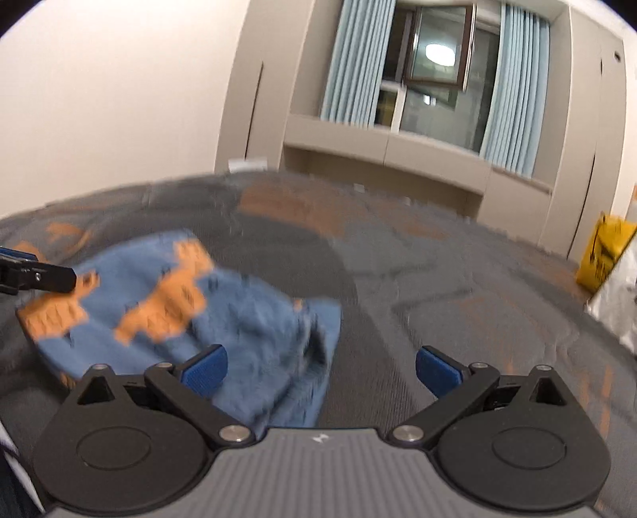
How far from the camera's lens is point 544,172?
62.01 inches

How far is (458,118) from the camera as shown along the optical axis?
2.188 metres

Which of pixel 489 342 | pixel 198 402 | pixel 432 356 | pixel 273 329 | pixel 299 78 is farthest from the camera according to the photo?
pixel 299 78

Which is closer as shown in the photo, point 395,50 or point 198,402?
point 198,402

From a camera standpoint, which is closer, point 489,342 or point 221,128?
point 489,342

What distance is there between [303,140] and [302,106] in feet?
1.190

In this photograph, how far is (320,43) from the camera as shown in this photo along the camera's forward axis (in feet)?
5.805

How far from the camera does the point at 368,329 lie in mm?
283

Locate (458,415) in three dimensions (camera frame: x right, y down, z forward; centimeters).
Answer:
(3.5, 3.5, 6.3)

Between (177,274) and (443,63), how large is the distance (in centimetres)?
279.9

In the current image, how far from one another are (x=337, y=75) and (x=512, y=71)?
1456 mm

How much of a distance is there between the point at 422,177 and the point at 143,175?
1902 millimetres

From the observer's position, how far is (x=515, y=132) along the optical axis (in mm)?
1725

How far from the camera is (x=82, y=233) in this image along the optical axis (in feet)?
1.181

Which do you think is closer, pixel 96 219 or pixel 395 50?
pixel 96 219

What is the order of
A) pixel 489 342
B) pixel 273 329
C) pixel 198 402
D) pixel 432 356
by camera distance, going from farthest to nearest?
pixel 489 342, pixel 273 329, pixel 432 356, pixel 198 402

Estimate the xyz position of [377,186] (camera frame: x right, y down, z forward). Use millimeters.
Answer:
(417, -682, 2130)

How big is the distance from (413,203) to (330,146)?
2.692ft

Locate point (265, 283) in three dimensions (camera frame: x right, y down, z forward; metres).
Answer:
(-0.065, 0.008, 0.337)

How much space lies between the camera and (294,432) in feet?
0.194

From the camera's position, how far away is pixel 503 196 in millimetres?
1567

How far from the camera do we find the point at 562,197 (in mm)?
1413

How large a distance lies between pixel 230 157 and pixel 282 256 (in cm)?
194.0
